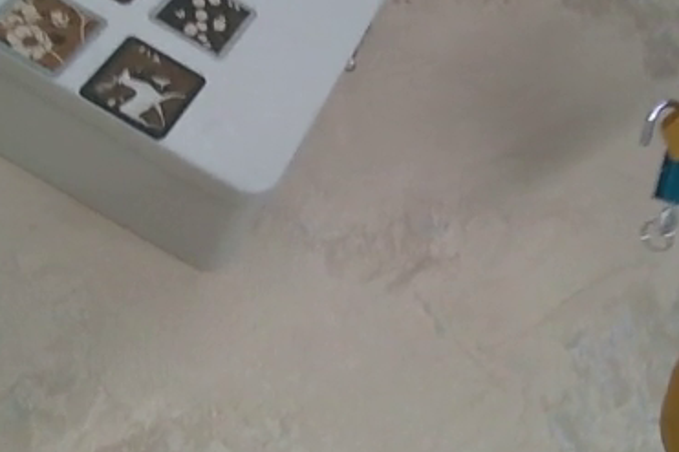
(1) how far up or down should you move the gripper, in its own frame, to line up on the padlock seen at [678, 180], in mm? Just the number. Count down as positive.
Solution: 87
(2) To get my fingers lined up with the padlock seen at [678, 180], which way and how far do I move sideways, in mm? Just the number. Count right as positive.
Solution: 166
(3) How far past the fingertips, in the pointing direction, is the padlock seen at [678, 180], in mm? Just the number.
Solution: 212
